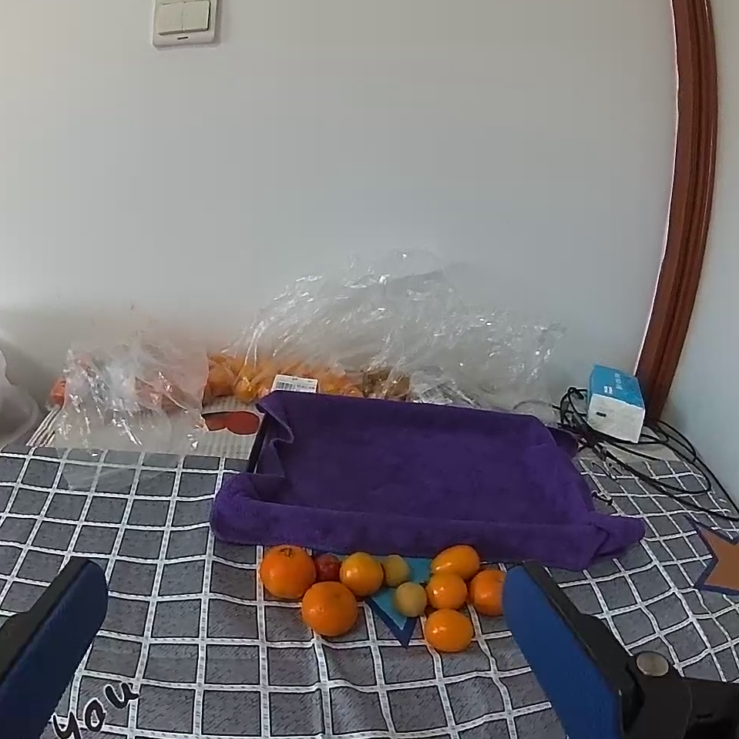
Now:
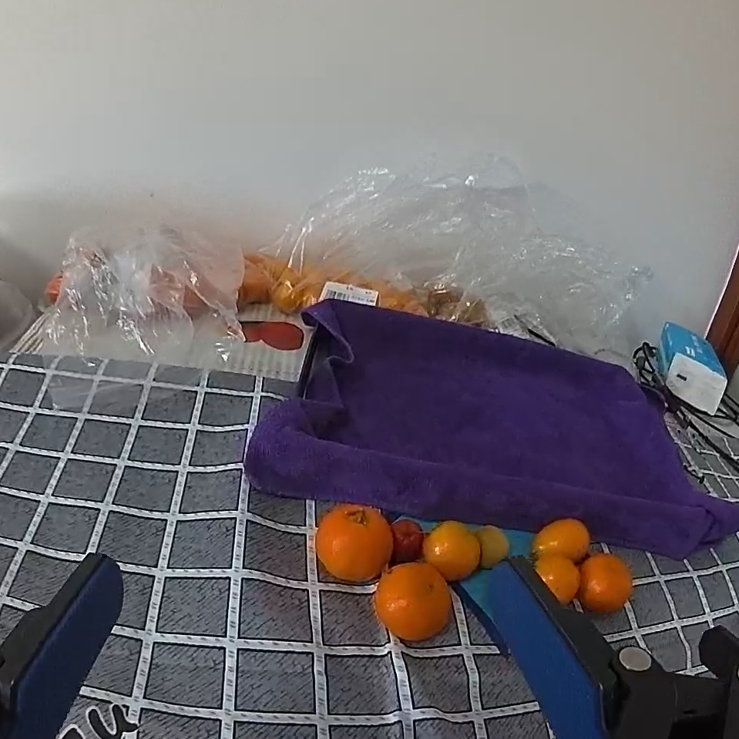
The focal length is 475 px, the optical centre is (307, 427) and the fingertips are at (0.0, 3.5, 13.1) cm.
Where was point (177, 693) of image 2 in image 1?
[166, 675]
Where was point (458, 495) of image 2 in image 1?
[370, 535]
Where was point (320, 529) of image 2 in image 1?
[262, 564]
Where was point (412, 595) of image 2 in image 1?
[324, 603]
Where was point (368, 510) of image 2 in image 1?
[296, 548]
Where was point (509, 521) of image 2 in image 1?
[416, 551]
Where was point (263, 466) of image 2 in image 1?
[223, 524]
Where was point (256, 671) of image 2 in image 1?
[220, 659]
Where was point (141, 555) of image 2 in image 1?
[139, 588]
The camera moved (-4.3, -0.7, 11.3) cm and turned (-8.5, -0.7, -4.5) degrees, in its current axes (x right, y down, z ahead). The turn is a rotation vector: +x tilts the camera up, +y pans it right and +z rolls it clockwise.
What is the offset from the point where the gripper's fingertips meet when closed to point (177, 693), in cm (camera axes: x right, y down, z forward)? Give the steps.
Same point in image 1: (166, 675)
Lens distortion: large, but it mostly cancels out here
Corrected for the turn = (166, 675) rotated by (8.5, 0.7, 4.5) degrees = (165, 580)
Disparity in y = 580 − 693 = -113 px
Pixels from centre = 580 − 427 = 153 px
Depth = (focal length × move down − pixels from centre × move ahead) / disparity = (475 × (-0.7) − 153 × 11.3) / (-113) = (-332.5 − 1728.9) / (-113) = -2061.4 / (-113) = 18.2 cm
Right of the camera ≈ -5.8 cm
Down from the camera ≈ 11.9 cm
From the fingertips = (right, down, depth) − fingertips = (-5.8, 11.9, 18.2) − (0.0, 3.5, 13.1) = (-5.8, 8.4, 5.1) cm
Would the fingertips close on that exact spot? no
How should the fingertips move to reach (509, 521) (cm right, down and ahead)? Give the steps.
Same point in image 1: (416, 551)
Lens distortion: too large to triangulate
Estimated depth ≈ 28.6 cm
Right of the camera ≈ 13.2 cm
Down from the camera ≈ 6.1 cm
From the fingertips = (right, down, depth) − fingertips = (13.2, 6.1, 28.6) − (0.0, 3.5, 13.1) = (13.2, 2.6, 15.5) cm
Would the fingertips close on that exact spot? no
